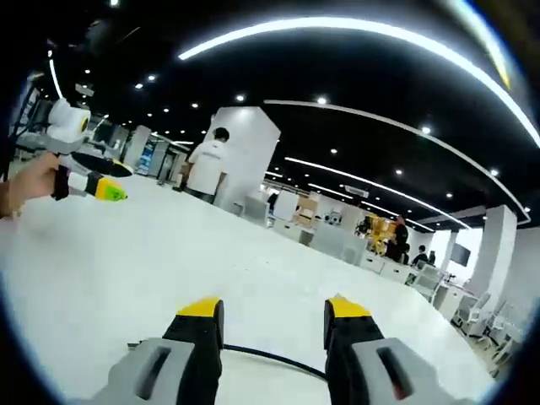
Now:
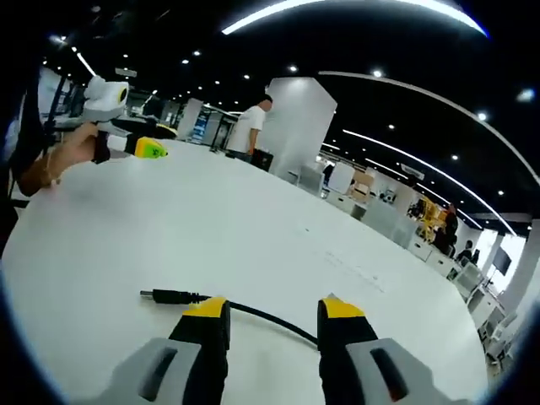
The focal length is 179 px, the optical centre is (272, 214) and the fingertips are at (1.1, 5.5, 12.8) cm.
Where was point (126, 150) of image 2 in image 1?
[86, 190]
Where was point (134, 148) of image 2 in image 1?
[95, 190]
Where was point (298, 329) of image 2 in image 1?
[275, 356]
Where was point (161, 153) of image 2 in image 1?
[121, 197]
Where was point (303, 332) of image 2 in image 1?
[281, 357]
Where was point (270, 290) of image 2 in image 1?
[237, 325]
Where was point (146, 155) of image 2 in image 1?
[106, 197]
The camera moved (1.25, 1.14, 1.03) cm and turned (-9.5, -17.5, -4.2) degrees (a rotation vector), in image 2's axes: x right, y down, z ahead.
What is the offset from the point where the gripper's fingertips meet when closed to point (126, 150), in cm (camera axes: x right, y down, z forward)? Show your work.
Match in image 1: (86, 190)
Lens distortion: too large to triangulate
Depth ≈ 17.5 cm
Right of the camera ≈ -20.6 cm
Down from the camera ≈ -9.0 cm
Offset = (right, down, depth) - fingertips = (-20.6, -9.0, 17.5) - (1.1, 5.5, 12.8) = (-21.7, -14.5, 4.7) cm
Would closing now pinch that exact spot? no
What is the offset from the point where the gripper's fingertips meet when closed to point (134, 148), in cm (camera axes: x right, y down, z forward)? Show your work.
Match in image 1: (95, 190)
Lens distortion: too large to triangulate
Depth ≈ 18.1 cm
Right of the camera ≈ -19.3 cm
Down from the camera ≈ -9.2 cm
Offset = (right, down, depth) - fingertips = (-19.3, -9.2, 18.1) - (1.1, 5.5, 12.8) = (-20.4, -14.7, 5.3) cm
Would closing now pinch that exact spot? no
